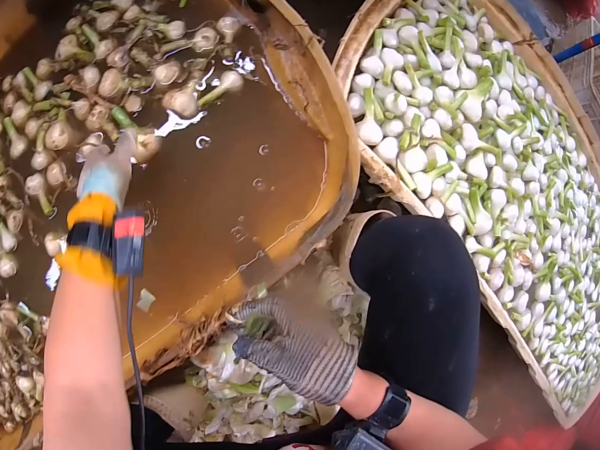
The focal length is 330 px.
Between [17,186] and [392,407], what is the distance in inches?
26.65

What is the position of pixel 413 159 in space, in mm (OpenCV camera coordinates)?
(209, -116, 559)

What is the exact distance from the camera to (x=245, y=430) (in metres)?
0.65

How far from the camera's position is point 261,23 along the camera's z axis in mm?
452

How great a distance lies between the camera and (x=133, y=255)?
299 millimetres

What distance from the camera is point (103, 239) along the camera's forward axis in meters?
0.30

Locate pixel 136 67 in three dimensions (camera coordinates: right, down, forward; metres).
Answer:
(-0.265, -0.269, 0.449)

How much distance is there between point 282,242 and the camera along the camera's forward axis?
49.2 cm

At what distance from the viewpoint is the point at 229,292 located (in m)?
0.47

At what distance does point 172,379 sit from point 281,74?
581 mm

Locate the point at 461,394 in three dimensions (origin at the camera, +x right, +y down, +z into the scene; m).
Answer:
(0.215, 0.209, 0.333)

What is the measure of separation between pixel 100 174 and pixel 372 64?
0.49 m

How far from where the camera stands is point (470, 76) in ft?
1.86

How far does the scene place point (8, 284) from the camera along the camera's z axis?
0.42 m

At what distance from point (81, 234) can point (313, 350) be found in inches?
10.40

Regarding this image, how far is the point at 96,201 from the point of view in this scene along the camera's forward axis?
0.31 meters

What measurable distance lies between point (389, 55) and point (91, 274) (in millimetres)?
596
